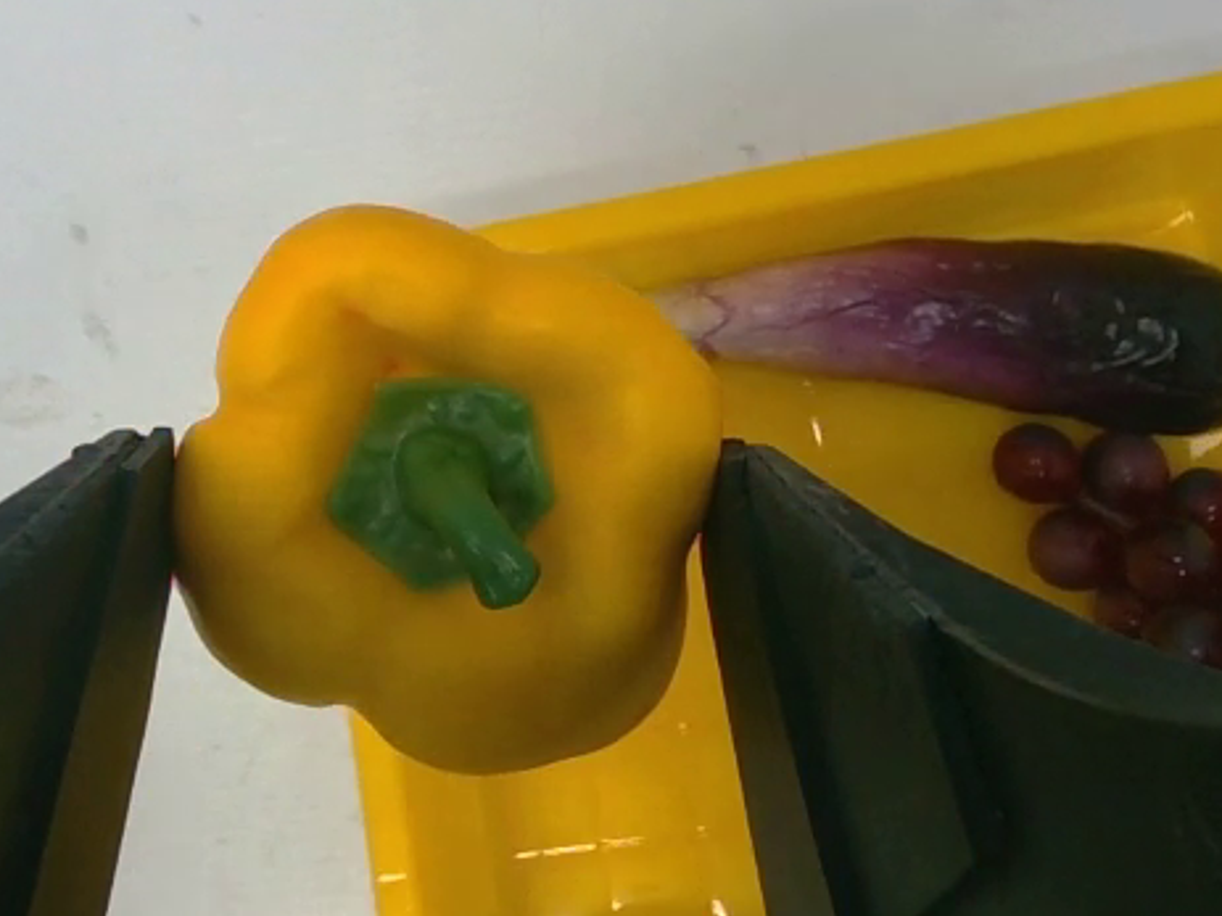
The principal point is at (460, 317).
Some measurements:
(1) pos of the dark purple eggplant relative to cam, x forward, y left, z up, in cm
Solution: (26.5, -15.1, -0.4)
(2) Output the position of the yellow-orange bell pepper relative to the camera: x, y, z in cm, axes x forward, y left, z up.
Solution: (14.5, 0.1, -1.8)
